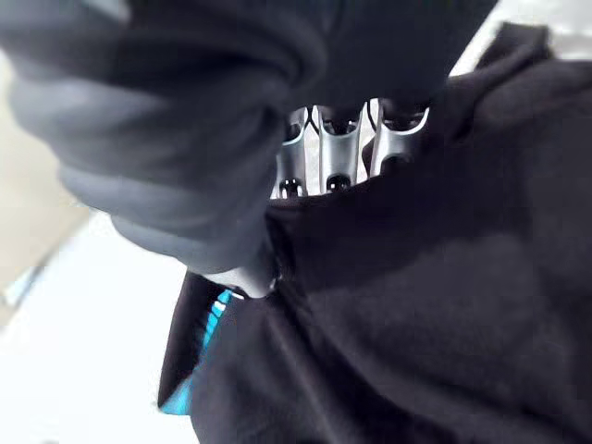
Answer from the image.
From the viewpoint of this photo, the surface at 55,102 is 4.7 cm away.
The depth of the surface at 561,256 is 9.6 cm.
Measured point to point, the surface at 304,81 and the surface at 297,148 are 5.3 cm apart.
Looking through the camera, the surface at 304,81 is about 6.9 cm away.
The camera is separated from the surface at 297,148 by 12.3 cm.
